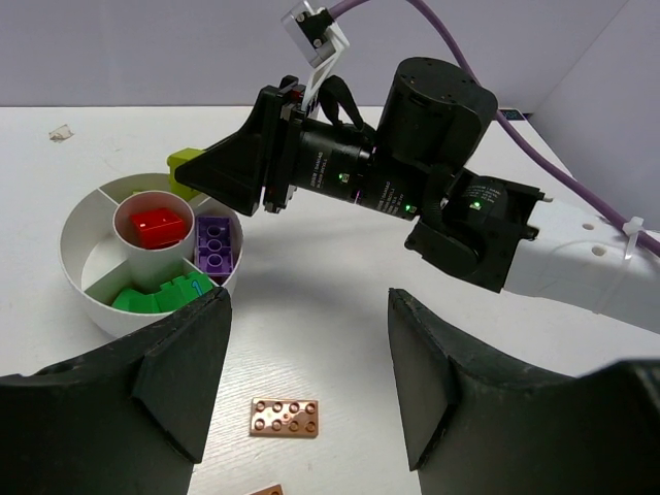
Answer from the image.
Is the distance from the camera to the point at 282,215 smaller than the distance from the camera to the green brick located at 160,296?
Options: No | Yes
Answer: No
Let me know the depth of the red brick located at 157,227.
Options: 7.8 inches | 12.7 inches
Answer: 12.7 inches
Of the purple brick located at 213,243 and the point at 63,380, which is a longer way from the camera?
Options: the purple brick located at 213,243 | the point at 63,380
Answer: the purple brick located at 213,243
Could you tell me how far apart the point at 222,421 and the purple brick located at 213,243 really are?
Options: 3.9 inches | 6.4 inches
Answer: 6.4 inches
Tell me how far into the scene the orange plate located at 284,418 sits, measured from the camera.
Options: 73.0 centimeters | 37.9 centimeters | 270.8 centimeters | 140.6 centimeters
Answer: 37.9 centimeters
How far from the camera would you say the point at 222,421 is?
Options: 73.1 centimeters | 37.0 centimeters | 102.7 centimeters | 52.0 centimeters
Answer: 37.0 centimeters
